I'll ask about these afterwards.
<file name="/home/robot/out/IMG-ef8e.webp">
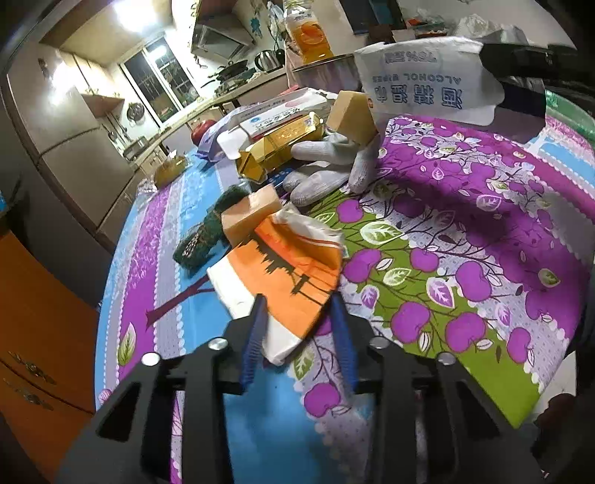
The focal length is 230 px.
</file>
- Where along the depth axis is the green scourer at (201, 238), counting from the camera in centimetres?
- around 18.5 cm
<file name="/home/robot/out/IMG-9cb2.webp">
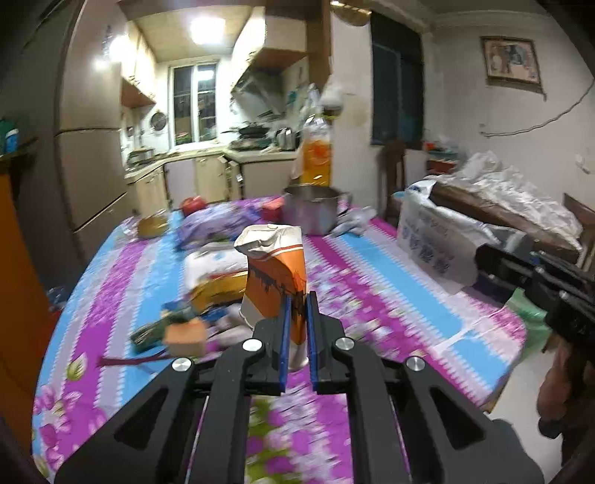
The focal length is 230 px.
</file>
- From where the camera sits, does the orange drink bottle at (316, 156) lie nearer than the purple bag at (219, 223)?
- no
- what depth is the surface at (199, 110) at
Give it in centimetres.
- around 271.7 cm
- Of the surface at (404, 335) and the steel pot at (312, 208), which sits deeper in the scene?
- the steel pot at (312, 208)
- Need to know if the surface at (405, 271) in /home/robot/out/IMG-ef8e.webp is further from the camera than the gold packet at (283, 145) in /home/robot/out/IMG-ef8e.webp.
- no
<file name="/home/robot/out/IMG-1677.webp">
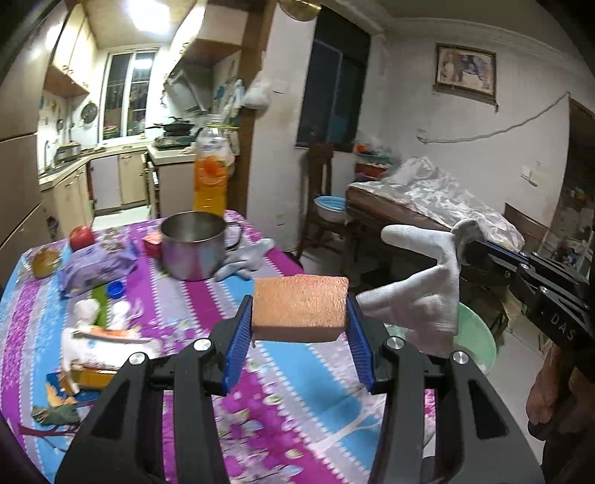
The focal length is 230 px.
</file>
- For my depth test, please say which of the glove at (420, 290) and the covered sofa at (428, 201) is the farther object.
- the covered sofa
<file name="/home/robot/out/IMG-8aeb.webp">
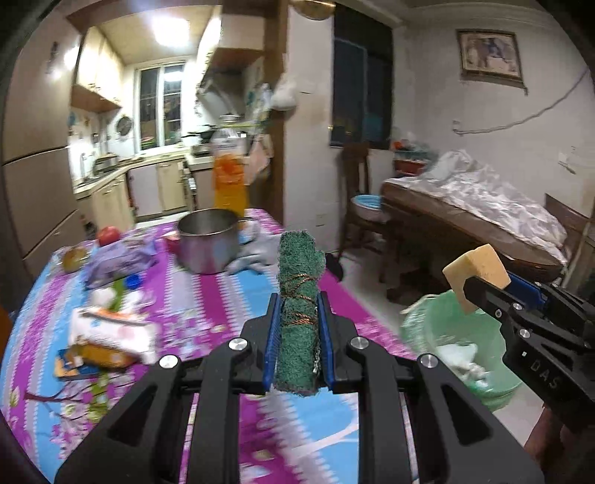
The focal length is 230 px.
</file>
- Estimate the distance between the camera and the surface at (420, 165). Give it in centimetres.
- around 163.3 cm
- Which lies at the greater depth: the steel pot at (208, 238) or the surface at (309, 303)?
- the steel pot at (208, 238)
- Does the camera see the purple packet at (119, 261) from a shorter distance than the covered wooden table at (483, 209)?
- yes
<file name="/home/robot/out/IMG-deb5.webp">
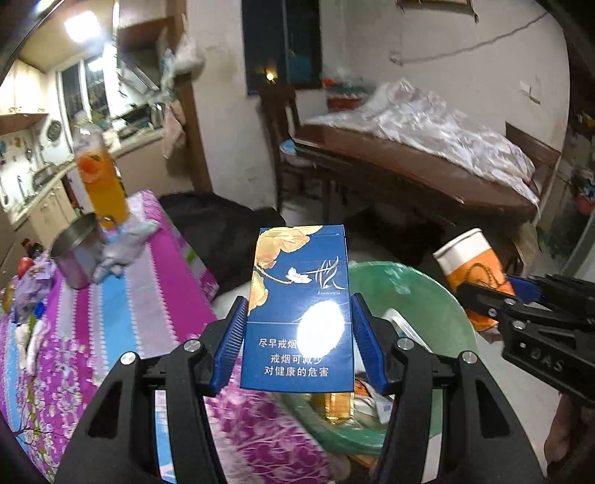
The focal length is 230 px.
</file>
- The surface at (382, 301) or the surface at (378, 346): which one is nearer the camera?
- the surface at (378, 346)
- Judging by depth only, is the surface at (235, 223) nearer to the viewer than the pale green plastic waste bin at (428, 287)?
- no
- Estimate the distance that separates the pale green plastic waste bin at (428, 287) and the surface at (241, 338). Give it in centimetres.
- around 27.8 cm
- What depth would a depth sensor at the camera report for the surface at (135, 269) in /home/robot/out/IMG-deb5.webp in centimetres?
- around 31.4 cm
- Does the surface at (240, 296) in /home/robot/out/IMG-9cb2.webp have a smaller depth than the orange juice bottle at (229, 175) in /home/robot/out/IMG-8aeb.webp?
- yes
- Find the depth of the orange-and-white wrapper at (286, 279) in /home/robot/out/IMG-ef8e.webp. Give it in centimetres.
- around 13.0 cm
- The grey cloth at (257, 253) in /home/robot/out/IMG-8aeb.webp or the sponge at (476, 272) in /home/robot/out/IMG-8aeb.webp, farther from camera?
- the grey cloth
